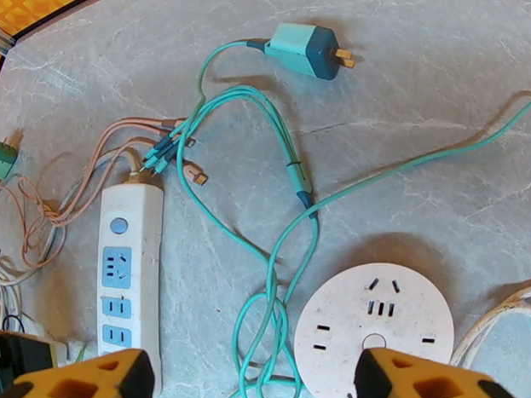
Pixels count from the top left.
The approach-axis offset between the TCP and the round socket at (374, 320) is 7.3 centimetres.
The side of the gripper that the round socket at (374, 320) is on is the right.
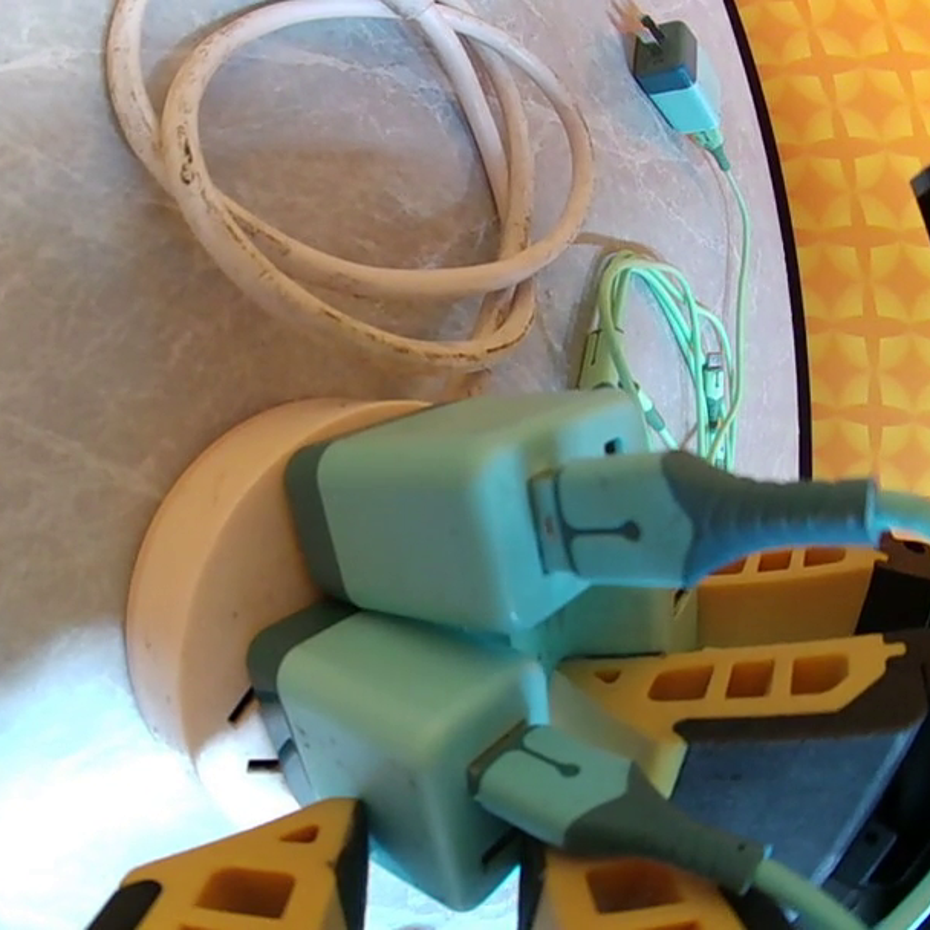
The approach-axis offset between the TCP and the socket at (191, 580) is 2.3 centimetres.
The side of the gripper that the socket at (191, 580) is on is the left.
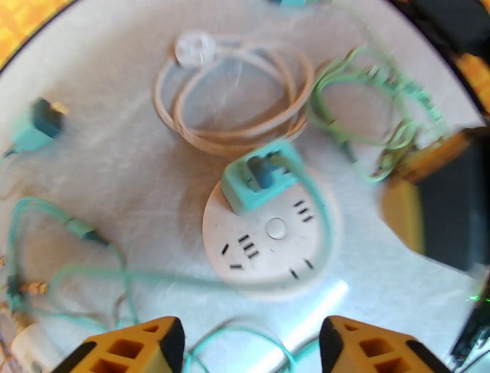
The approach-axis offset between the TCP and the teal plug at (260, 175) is 5.7 centimetres.
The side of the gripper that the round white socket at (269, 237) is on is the right.
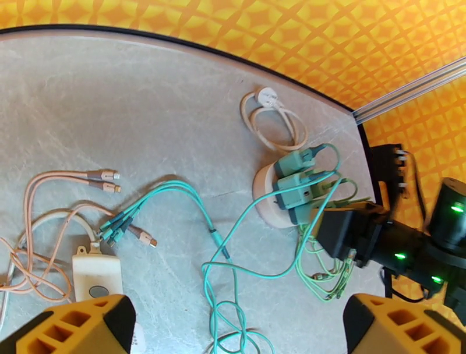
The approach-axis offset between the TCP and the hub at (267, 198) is 23.2 centimetres.
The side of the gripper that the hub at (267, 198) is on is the right.
